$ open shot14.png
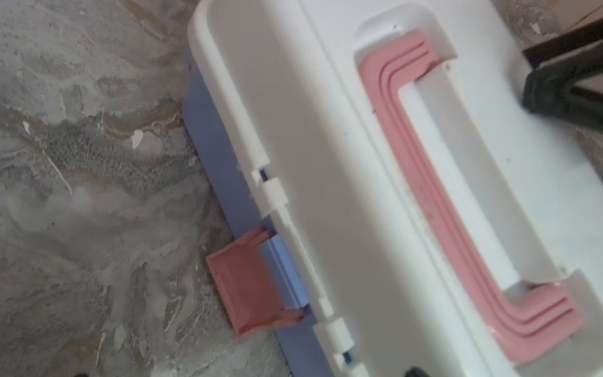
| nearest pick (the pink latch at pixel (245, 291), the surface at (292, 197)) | the surface at (292, 197) |
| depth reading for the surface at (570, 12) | 624mm |
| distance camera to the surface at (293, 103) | 137mm |
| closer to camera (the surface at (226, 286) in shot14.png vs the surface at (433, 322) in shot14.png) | the surface at (433, 322) in shot14.png |
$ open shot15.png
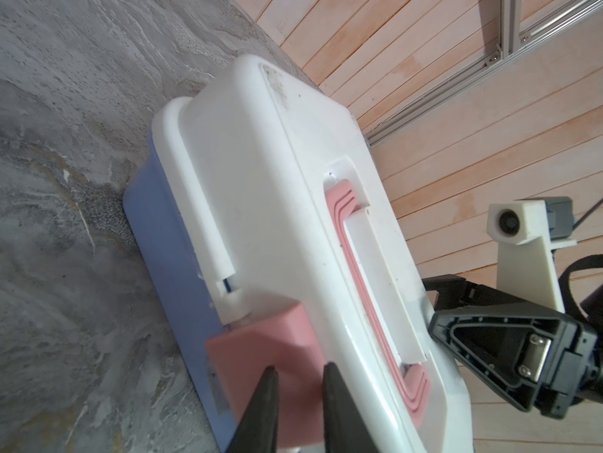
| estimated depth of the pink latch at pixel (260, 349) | 97mm |
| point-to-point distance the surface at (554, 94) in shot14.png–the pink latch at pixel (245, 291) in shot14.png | 169mm |
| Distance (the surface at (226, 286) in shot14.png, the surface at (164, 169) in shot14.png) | 81mm |
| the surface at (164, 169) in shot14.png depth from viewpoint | 219mm |
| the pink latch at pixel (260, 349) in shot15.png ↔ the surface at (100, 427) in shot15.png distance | 103mm |
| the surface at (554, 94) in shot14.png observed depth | 173mm |
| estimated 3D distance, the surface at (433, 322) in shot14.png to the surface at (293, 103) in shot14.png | 87mm |
